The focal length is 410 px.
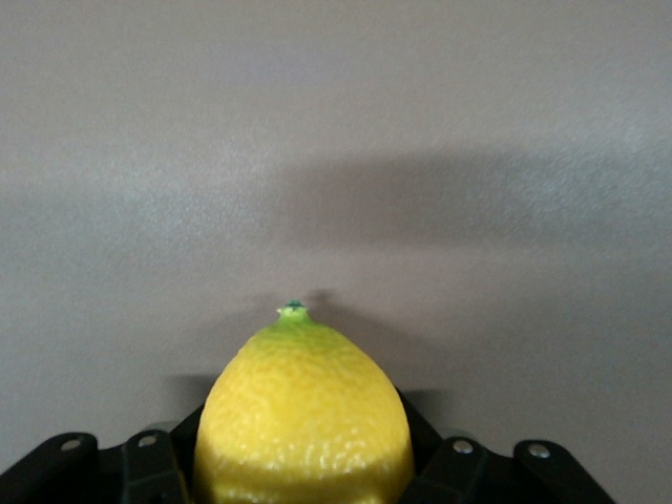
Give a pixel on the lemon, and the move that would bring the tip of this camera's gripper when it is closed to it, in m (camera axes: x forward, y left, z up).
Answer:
[303,415], offset (-0.068, -0.002, 0.024)

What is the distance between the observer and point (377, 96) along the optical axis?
13.4 cm

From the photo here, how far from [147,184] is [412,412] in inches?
4.61

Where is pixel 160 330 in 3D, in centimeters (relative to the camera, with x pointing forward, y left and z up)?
(14.7, 6.5, -2.7)

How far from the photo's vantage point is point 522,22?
5.10 inches

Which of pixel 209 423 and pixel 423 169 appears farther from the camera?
pixel 423 169

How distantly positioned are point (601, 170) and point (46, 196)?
0.625 feet

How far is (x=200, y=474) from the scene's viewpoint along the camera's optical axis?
0.10 m

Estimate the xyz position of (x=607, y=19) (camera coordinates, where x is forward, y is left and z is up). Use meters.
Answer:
(0.129, -0.085, 0.075)

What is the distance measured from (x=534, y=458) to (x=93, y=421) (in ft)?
0.50

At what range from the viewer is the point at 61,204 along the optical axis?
0.14 meters

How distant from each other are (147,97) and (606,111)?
0.15m

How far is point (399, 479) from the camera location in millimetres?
101

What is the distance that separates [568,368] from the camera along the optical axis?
14.4 cm

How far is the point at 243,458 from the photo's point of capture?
9.5 centimetres

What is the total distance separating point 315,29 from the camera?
5.19 inches

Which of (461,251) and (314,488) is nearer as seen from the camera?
(314,488)
